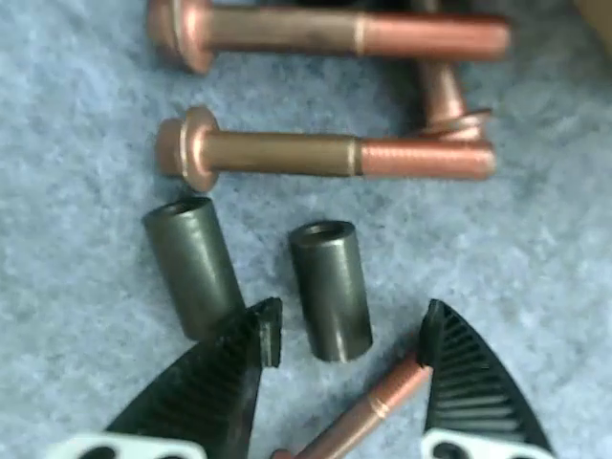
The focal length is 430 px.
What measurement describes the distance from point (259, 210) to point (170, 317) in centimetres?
4.3

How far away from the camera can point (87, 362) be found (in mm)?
132

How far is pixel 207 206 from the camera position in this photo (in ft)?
0.347

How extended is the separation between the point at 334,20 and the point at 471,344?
7.6 cm

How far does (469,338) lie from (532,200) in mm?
43

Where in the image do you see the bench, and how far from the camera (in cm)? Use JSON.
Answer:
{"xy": [77, 191], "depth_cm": 11.6}

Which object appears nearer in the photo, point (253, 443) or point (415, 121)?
point (415, 121)

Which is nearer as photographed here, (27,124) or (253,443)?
(27,124)

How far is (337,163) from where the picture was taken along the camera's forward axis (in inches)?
3.71

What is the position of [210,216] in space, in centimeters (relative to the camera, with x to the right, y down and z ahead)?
(-2.6, -0.3, 10.6)

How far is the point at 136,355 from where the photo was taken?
131mm

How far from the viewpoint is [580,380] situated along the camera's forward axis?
5.22 inches

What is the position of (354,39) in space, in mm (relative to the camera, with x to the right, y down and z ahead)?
(8, -39, 88)

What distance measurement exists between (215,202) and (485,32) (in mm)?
75

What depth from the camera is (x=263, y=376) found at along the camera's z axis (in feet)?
0.436

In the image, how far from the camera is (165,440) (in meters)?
0.075

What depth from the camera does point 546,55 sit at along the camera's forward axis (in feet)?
0.346

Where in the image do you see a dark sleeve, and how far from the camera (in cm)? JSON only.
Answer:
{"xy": [332, 290], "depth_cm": 10.8}
